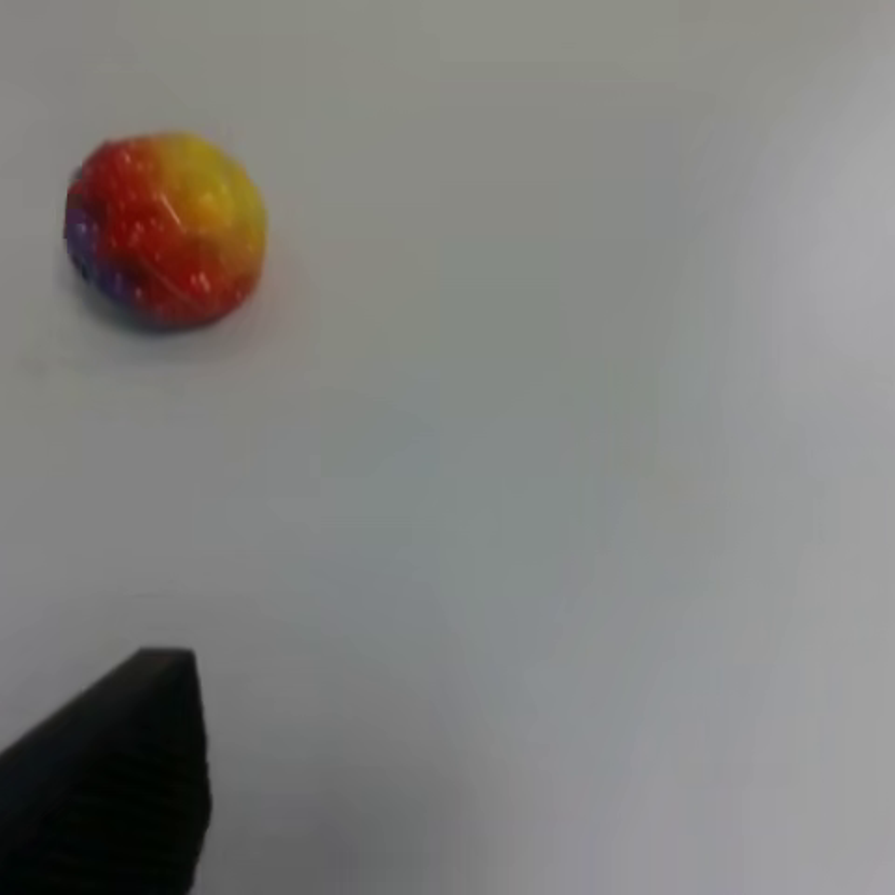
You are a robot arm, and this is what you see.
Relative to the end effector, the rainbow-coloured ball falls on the left.
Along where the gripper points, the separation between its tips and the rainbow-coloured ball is 11 in.
